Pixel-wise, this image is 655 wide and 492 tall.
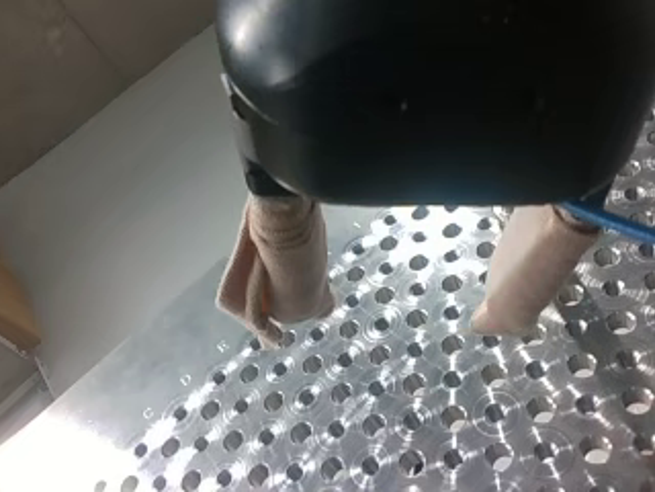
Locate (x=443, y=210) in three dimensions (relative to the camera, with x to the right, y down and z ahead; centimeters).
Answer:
(5.0, -1.6, 26.7)

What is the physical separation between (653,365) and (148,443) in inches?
7.45

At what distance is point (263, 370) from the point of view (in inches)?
9.92

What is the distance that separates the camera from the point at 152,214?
1.70 meters

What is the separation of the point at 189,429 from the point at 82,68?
2244mm

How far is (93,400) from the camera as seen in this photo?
0.28 metres

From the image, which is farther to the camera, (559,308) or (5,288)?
(5,288)

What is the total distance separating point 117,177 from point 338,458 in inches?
72.08

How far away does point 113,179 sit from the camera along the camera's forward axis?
75.46 inches

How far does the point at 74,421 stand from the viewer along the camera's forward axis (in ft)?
0.92

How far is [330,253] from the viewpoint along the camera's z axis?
28.0 centimetres

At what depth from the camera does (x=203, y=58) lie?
222.6 cm

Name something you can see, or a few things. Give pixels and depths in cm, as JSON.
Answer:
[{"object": "table", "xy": [426, 408], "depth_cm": 20.9}]

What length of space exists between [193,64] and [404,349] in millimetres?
2159

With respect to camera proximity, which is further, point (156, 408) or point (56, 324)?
point (56, 324)

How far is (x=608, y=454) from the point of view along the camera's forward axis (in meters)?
0.17

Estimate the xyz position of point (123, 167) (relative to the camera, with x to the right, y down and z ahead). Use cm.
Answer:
(-61.0, -23.6, 194.1)

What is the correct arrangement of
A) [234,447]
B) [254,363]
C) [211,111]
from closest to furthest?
[234,447]
[254,363]
[211,111]
